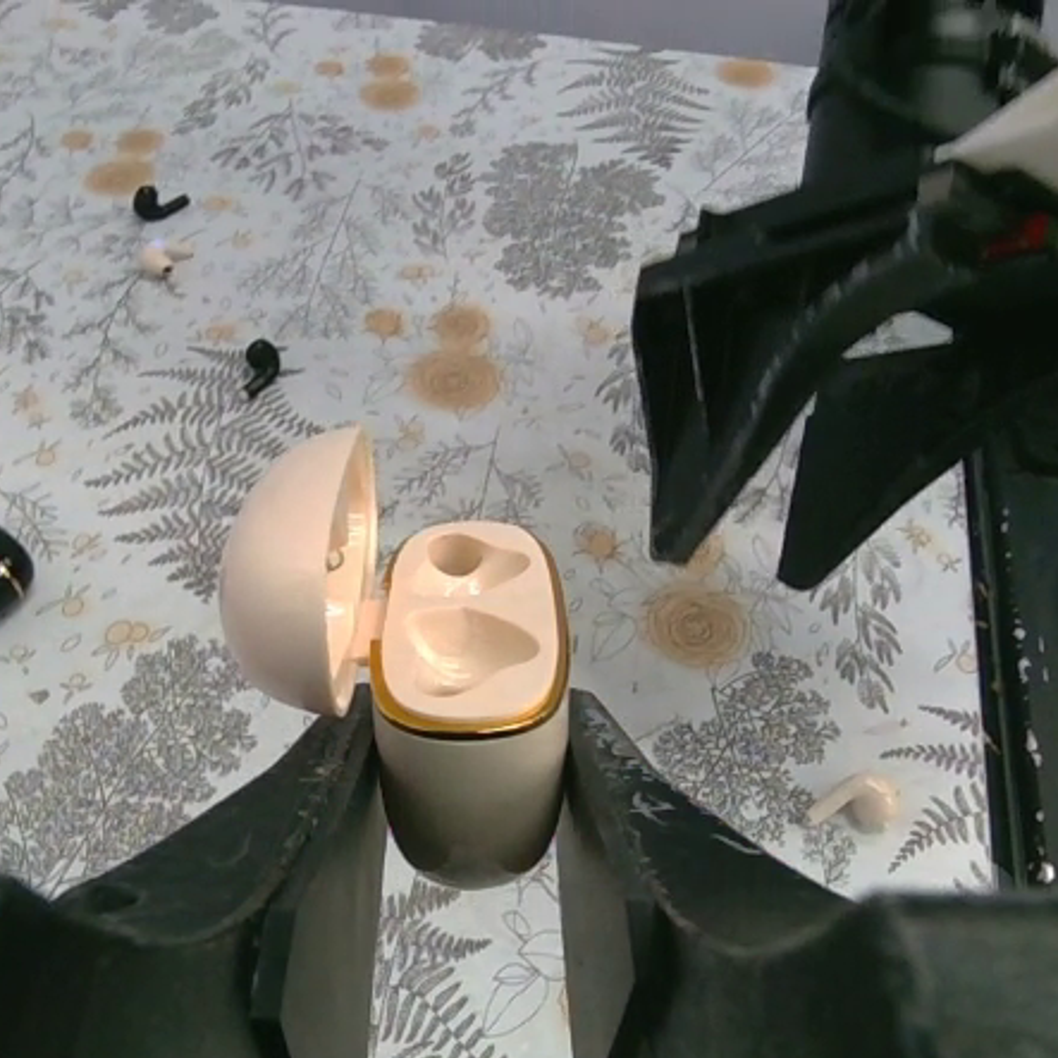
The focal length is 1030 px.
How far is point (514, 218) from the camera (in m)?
0.574
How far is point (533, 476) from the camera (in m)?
0.451
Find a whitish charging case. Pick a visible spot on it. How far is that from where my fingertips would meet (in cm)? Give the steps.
Where the fingertips would meet: pixel (469, 713), depth ≈ 14.9 cm
Whitish charging case: pixel (454, 634), depth ≈ 12.2 cm
Forward = object depth − fingertip depth = 12.2 − 14.9 = -2.7 cm
Right of the fingertips ≈ -0.1 cm
Down from the fingertips ≈ -1.3 cm
Total distance = √(forward² + right² + down²) = √((-2.7)² + (-0.1)² + (-1.3)²) = 3.0 cm
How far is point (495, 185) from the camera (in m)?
0.594
